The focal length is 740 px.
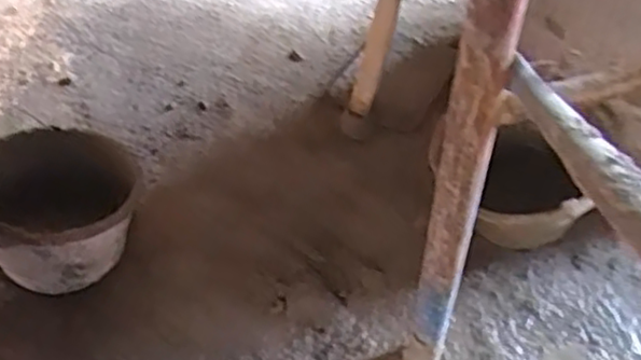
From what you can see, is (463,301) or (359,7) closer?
(463,301)

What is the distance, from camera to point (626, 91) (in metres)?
0.611

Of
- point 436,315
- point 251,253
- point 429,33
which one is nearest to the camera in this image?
point 436,315

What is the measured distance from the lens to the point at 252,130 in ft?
4.211

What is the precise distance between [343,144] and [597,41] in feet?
1.421

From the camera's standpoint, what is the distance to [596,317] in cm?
105.8

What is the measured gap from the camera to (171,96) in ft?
4.391

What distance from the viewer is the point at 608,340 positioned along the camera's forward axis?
1035 mm

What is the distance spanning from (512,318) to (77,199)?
25.41 inches

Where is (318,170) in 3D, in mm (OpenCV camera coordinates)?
(-4, -15, 1215)

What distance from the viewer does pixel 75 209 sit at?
106.1 cm

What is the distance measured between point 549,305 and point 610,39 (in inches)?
15.18

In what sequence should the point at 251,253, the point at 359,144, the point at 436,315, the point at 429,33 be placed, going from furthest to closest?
the point at 429,33 → the point at 359,144 → the point at 251,253 → the point at 436,315

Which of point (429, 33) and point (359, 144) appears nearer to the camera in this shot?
point (359, 144)

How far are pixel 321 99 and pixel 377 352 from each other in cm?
48.8

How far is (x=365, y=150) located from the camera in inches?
48.67

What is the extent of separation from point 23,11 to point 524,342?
1114mm

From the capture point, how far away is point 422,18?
147.0 centimetres

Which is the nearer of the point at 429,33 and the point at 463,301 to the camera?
the point at 463,301

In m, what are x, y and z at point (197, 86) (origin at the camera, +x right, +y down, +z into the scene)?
(-0.225, -0.170, 1.345)

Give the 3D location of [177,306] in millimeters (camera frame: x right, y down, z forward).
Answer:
(-208, 184, 1077)

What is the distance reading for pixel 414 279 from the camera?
3.658ft

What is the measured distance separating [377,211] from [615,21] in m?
0.438
